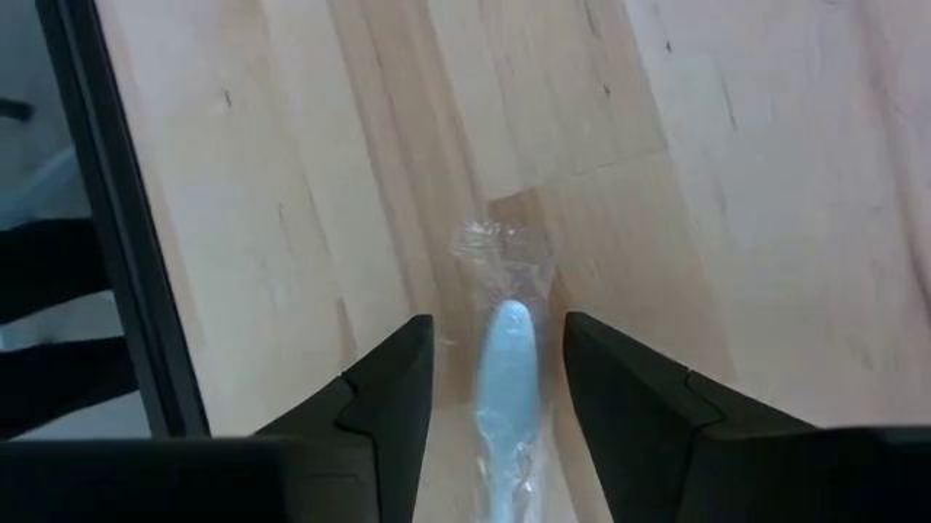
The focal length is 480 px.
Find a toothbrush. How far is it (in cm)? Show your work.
Location: (509, 378)
Endpoints: (476, 411), (538, 411)
Apparent span = 538 − 476 = 62 px
Real span ≈ 1.4 cm
Distance from the camera = focal length × real span ÷ apparent span = 480 × 1.4 ÷ 62 = 10.8 cm
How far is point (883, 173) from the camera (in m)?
0.10
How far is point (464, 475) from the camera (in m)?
0.12
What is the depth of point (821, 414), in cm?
10.1
